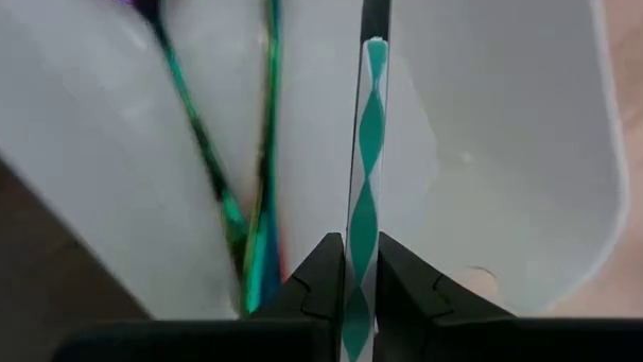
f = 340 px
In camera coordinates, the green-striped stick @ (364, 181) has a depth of 85 millimeters.
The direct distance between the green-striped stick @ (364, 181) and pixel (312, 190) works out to 69 millimeters.
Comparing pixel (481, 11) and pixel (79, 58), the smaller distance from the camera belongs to pixel (79, 58).
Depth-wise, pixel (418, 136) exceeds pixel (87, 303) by 36 millimeters.
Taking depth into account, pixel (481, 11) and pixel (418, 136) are 66 millimeters apart.
